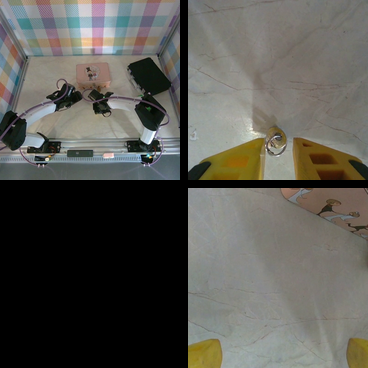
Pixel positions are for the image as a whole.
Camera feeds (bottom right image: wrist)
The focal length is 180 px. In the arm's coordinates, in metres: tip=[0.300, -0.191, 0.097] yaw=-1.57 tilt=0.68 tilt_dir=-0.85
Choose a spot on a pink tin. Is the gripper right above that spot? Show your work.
Pink tin: at (344, 202)
Where the gripper would land: (237, 318)
Gap right in the picture ≈ 0.081 m
Gap up in the picture ≈ 0.101 m
Picture right, in the arm's axes = (cos(yaw), sin(yaw)) = (cos(-1.57), sin(-1.57)) = (0.001, -1.000)
Picture up, in the arm's axes = (-sin(yaw), cos(yaw)) = (1.000, 0.001)
Move = gap right × picture right + gap up × picture up = 0.081 × (0.001, -1.000) + 0.101 × (1.000, 0.001) = (0.101, -0.081) m
Target = tip + move = (0.300, -0.191) + (0.101, -0.081) = (0.401, -0.272) m
Length of the move = √(0.101² + (-0.081)²) = 0.129 m
Lined up (within 0.02 m)? 0.129 ≥ 0.02, so no
